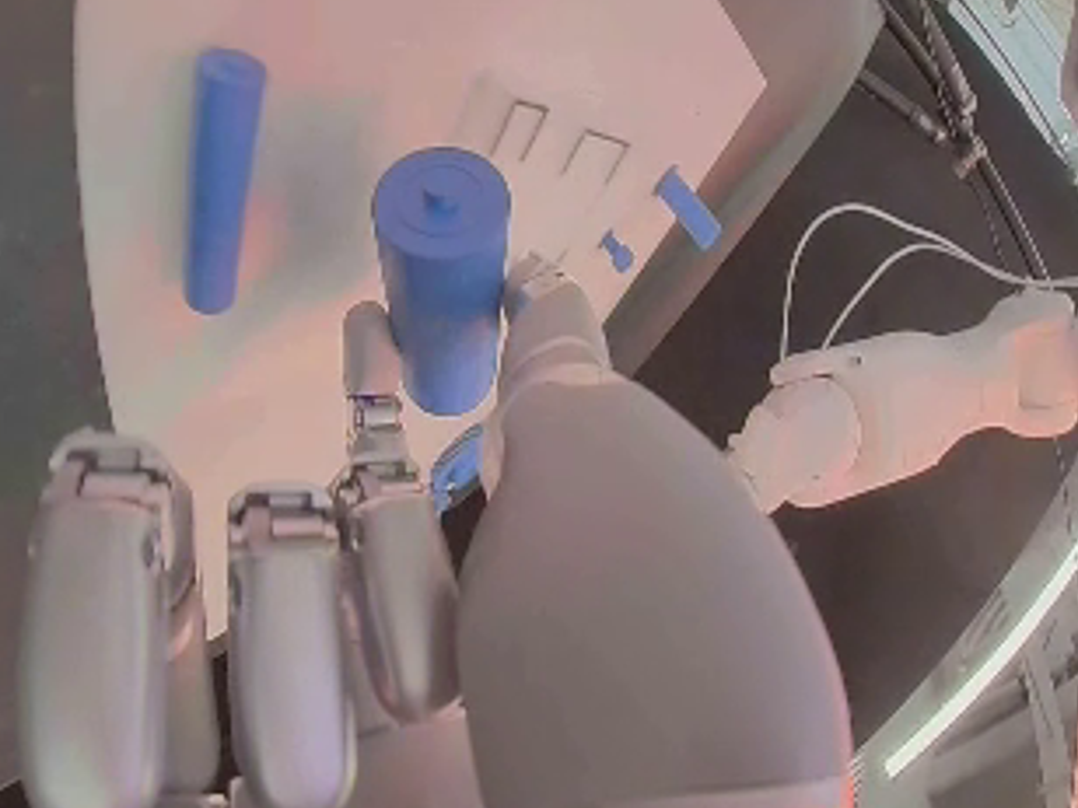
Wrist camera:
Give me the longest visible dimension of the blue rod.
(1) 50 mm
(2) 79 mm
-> 1
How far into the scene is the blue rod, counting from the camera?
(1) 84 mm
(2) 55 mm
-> 1
